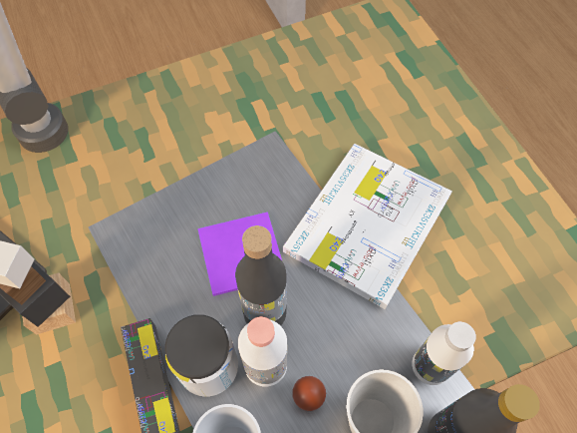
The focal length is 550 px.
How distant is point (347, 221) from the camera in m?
0.807

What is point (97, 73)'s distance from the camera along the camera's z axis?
2.086 metres

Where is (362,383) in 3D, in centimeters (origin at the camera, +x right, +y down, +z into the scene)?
(8.6, 19.4, 63.6)

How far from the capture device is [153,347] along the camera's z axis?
0.700 meters

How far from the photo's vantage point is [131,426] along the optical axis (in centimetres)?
69.0

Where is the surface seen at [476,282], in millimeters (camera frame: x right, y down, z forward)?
(268, 95, 786)

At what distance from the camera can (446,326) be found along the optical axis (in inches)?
25.13

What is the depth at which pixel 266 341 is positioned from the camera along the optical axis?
58.3 centimetres

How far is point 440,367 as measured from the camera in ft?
2.103

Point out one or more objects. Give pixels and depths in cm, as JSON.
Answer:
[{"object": "bottle", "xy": [443, 353], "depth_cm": 62.2}]

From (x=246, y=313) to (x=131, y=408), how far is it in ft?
0.640

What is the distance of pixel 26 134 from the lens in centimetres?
86.8

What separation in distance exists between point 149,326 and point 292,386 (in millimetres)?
203
